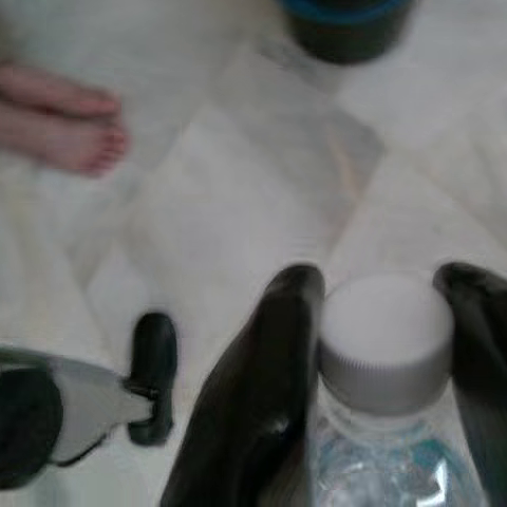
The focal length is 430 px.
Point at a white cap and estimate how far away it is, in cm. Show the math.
Pixel: (386, 322)
Endpoints: (381, 414), (390, 274)
Span in pixels = sqrt((390 - 381)^2 + (414 - 274)^2) = 140 px
Actual span ≈ 2.9 cm
Distance from the camera = focal length * actual span / span in pixels = 430 * 2.9 / 140 = 8.9 cm
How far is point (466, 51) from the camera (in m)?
0.78
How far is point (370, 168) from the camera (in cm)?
70.9
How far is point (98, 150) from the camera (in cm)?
75.2
